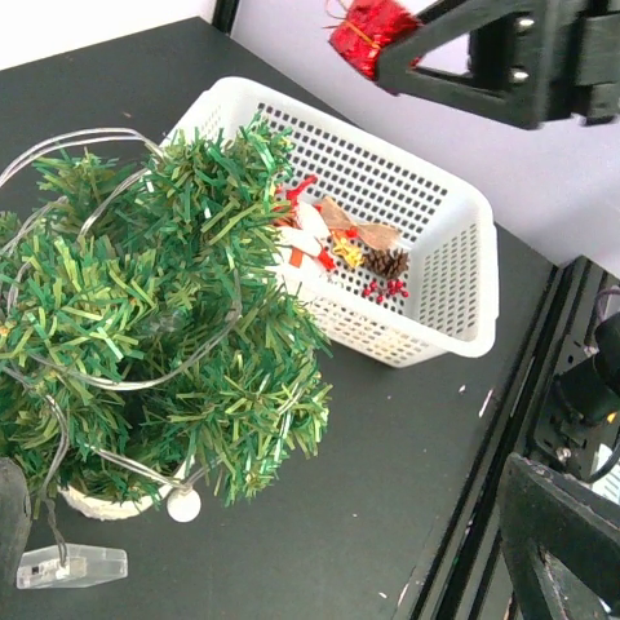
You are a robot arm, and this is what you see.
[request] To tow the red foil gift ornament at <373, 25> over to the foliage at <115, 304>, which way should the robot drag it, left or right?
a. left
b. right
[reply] a
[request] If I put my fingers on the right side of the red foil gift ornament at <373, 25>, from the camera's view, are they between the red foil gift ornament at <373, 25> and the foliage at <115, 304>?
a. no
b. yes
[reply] a
